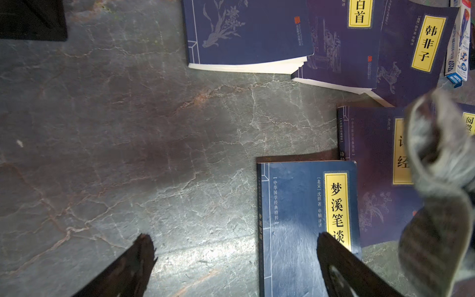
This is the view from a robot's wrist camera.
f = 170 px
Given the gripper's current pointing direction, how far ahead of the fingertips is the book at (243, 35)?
143 mm in the pointing direction.
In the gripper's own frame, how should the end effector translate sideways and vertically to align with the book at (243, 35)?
You'd move 8 mm right and 107 mm up.
